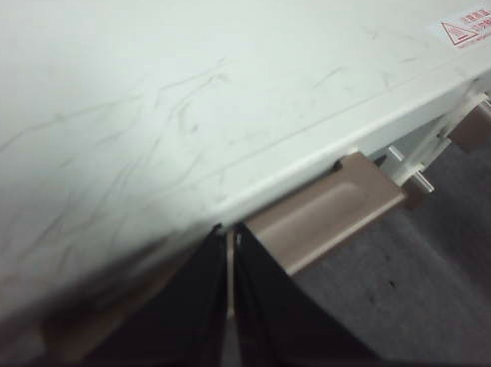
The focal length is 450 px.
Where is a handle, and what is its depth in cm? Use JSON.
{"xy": [327, 218], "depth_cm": 16.9}
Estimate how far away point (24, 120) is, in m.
0.15
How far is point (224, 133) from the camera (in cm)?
16.5
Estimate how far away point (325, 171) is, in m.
0.18
